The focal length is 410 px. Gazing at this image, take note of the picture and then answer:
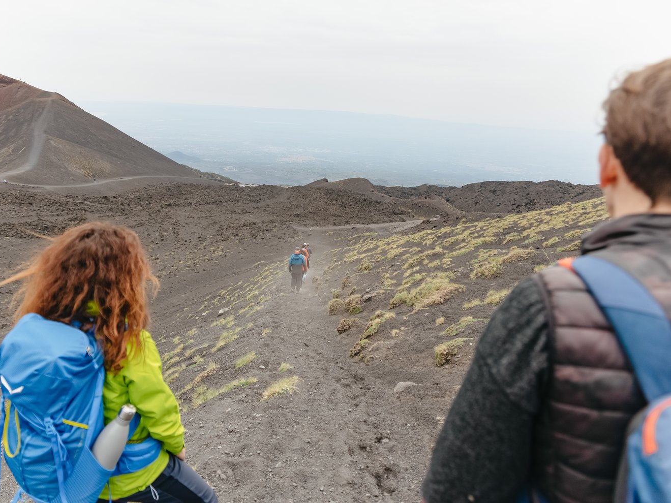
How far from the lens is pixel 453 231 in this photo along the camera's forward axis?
2181 cm

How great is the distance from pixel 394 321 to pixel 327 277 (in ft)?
27.2

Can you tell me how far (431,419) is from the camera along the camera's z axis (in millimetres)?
5518

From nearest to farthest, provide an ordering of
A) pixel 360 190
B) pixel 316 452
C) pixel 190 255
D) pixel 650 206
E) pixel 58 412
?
pixel 650 206
pixel 58 412
pixel 316 452
pixel 190 255
pixel 360 190

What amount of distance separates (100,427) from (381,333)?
23.8ft

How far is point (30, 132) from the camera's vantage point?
199ft

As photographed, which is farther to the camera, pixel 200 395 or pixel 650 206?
pixel 200 395

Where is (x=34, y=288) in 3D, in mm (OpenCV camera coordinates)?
(-1708, 209, 2363)

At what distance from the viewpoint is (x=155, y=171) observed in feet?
216

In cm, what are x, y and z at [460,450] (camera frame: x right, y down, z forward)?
(40, 63, 131)

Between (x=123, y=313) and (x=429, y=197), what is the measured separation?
5610 cm

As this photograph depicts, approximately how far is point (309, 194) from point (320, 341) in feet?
134

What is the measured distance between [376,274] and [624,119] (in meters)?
13.9

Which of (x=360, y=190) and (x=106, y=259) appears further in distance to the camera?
(x=360, y=190)

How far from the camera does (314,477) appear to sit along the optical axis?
4.68m

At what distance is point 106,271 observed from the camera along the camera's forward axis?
2.33m

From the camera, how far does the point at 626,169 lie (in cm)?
122

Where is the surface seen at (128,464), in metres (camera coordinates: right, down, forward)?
(-1.15, 1.19, 2.31)

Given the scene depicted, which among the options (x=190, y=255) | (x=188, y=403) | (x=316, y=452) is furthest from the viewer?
(x=190, y=255)

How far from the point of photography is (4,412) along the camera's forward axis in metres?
2.16

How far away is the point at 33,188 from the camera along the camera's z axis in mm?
39970

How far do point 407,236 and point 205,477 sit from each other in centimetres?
2095
